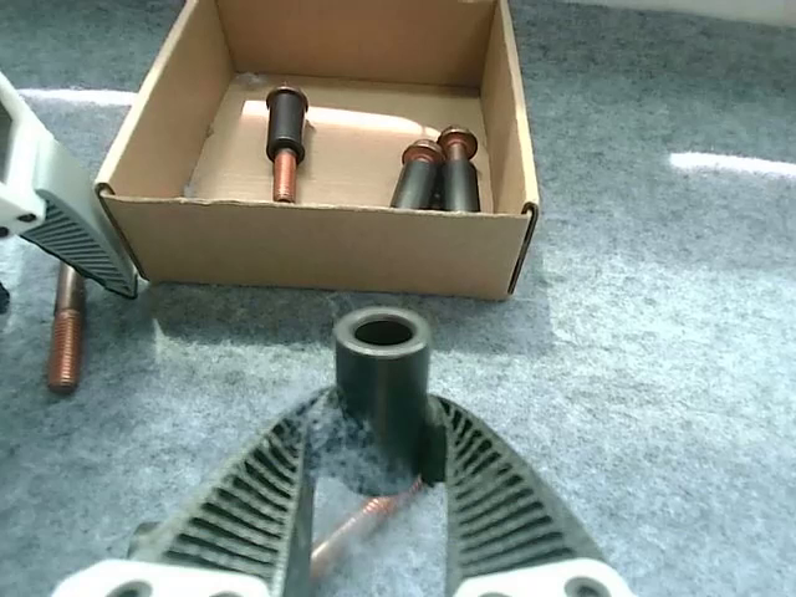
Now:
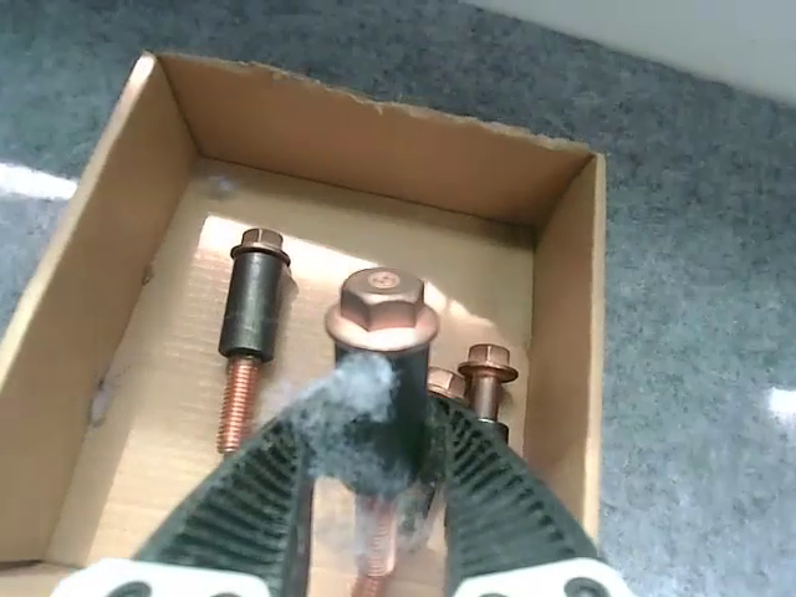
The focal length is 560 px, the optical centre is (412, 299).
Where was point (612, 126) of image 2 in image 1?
[524, 33]
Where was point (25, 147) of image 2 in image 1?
[113, 81]
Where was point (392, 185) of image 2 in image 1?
[371, 65]
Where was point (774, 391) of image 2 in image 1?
[672, 154]
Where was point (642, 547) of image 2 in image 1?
[591, 240]
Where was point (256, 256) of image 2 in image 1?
[285, 95]
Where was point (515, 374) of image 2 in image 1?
[475, 144]
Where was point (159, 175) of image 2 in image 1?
[213, 60]
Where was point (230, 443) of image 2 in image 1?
[282, 195]
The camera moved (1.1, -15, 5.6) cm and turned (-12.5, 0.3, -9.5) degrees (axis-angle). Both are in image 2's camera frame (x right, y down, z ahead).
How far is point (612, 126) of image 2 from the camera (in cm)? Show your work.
In image 1: (524, 33)
Lens distortion: small
With the camera's turn undone = (524, 33) rotated by (12.5, -0.3, 9.5) degrees = (596, -109)
Parallax in y = -109 - 126 = -235 px
Pixels from centre = -109 - 299 = -408 px
Depth = (focal length · move down - pixels from centre · move ahead) / parallax = (560 · (-15) - (-408) · 5.6) / (-235) = (-8400 - (-2284.8)) / (-235) = -6115.2 / (-235) = 26.0 cm
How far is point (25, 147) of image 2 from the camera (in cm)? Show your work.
In image 1: (113, 81)
Lens distortion: small
With the camera's turn undone = (113, 81) rotated by (12.5, -0.3, 9.5) degrees = (126, -132)
Parallax in y = -132 - 147 = -279 px
Pixels from centre = -132 - 299 = -431 px
Depth = (focal length · move down - pixels from centre · move ahead) / parallax = (560 · (-15) - (-431) · 5.6) / (-279) = (-8400 - (-2413.6)) / (-279) = -5986.4 / (-279) = 21.5 cm
